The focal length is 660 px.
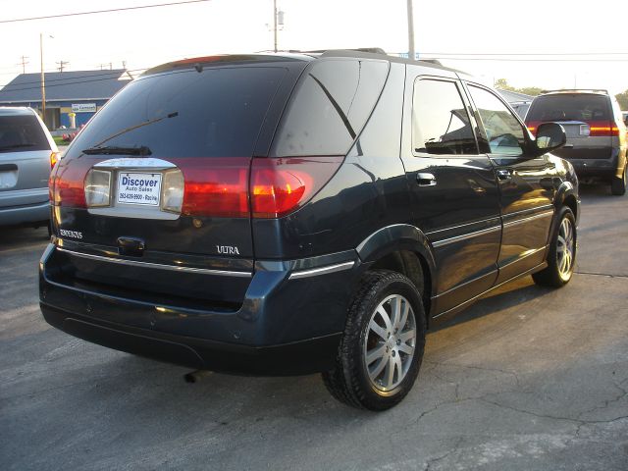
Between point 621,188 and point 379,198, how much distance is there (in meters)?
10.5

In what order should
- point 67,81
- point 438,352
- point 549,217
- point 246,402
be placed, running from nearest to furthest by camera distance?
1. point 246,402
2. point 438,352
3. point 549,217
4. point 67,81

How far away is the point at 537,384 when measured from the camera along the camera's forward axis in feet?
12.2

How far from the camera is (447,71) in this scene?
4.33 m

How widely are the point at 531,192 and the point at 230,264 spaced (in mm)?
2833

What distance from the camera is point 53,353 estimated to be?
174 inches

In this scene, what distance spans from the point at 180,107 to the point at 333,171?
836mm

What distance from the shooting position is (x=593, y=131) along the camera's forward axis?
11.7 meters

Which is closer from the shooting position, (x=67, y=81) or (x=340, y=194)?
(x=340, y=194)

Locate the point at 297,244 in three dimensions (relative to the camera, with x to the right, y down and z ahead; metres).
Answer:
(-0.07, 0.04, 2.84)

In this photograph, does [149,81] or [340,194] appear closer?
[340,194]

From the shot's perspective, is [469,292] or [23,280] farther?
[23,280]

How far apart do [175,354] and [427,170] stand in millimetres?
1679

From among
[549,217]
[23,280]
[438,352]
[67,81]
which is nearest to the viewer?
[438,352]

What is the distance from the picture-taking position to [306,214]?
9.43 feet

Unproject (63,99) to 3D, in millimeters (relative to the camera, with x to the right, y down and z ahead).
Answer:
(-25009, -13557, 66312)

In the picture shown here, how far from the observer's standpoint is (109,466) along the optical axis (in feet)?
9.63

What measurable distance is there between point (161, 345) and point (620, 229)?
7374 millimetres

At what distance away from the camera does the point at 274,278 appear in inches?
110

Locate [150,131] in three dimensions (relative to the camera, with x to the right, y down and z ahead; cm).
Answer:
(-79, -50, 322)

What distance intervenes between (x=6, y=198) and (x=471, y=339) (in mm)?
5576

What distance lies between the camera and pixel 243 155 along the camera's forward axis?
288 centimetres

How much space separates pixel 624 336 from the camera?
451 centimetres
